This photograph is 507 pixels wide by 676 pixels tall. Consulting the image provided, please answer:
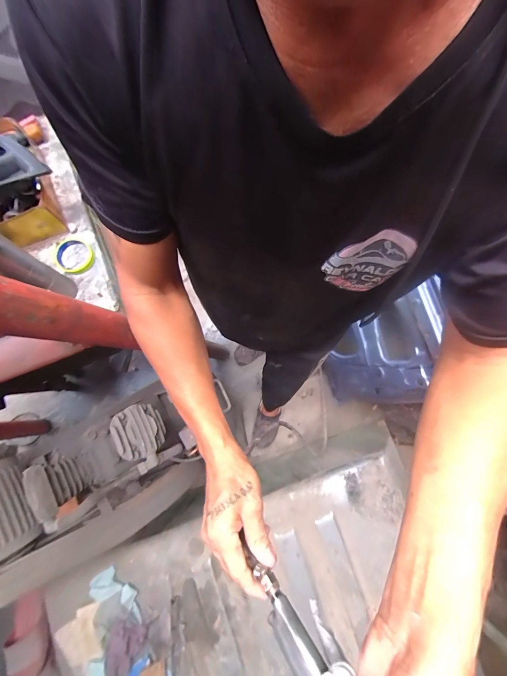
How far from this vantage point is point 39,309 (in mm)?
374

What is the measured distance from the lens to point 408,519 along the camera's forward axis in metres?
0.243

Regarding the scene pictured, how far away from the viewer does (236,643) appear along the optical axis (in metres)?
0.822

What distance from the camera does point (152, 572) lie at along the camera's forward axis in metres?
0.845

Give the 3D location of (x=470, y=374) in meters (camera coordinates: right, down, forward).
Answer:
(0.208, 0.035, 0.275)

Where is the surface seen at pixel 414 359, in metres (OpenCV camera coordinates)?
(0.493, 0.065, 0.874)

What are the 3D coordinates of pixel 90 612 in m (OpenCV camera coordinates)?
(-0.456, 0.770, 0.801)

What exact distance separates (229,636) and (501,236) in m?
1.144

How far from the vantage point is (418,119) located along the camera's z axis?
0.522 ft

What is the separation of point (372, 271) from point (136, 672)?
1181 mm

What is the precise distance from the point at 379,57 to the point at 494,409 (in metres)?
0.274

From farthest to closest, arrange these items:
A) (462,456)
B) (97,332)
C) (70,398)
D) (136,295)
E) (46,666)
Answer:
(70,398)
(46,666)
(97,332)
(136,295)
(462,456)

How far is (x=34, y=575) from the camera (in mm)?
667

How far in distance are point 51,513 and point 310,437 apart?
96.5 centimetres

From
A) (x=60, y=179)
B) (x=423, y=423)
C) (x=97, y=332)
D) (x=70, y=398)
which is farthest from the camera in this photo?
(x=70, y=398)

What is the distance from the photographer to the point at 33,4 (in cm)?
15.8

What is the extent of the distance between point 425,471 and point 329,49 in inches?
12.21

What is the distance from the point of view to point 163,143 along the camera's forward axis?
0.194 metres

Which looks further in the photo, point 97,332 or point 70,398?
point 70,398

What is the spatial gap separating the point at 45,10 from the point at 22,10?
17 millimetres

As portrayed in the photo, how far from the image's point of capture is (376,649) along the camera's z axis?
20.1 cm

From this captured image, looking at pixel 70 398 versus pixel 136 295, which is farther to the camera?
pixel 70 398

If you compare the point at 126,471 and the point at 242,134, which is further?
the point at 126,471
